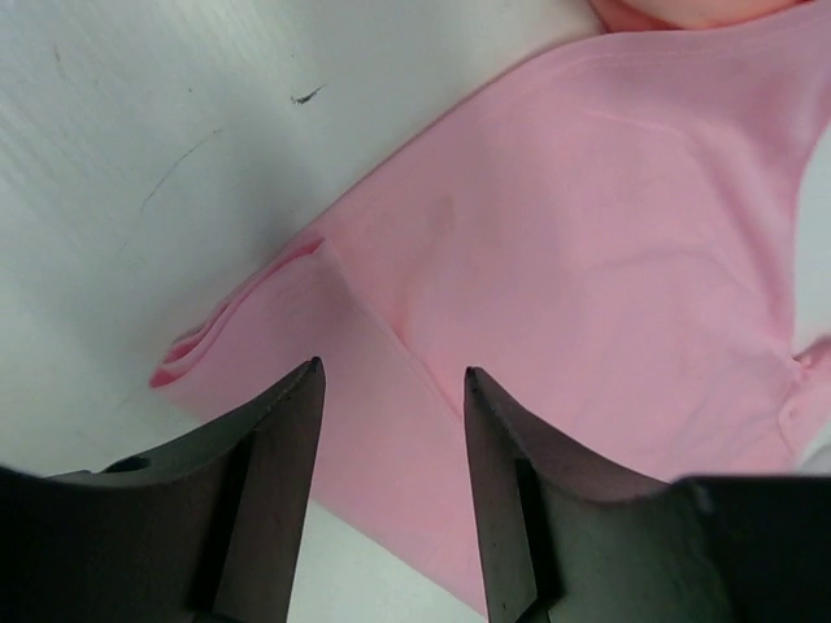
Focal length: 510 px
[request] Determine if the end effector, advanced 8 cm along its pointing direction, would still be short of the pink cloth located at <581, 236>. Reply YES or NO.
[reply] YES
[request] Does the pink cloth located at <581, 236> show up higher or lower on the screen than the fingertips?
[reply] higher
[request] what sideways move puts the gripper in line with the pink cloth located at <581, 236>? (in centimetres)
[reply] 9.8 cm to the right
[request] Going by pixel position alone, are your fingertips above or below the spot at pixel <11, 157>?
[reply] below
